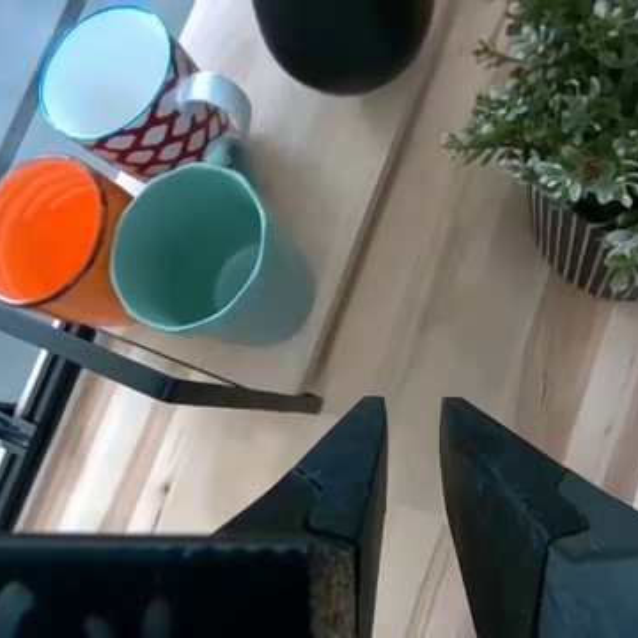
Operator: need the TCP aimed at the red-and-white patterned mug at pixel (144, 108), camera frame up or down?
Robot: Up.
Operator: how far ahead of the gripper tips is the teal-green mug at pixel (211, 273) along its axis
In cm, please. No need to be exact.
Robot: 26 centimetres.
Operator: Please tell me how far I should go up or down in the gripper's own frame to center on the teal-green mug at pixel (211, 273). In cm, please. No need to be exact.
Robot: 4 centimetres down.
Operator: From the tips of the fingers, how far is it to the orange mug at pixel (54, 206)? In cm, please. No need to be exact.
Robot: 30 centimetres.
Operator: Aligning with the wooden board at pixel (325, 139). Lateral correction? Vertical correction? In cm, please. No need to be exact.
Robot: 4 centimetres to the left; 4 centimetres up.
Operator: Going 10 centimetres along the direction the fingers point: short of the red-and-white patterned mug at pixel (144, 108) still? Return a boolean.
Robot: True
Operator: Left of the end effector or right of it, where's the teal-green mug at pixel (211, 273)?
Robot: Left.
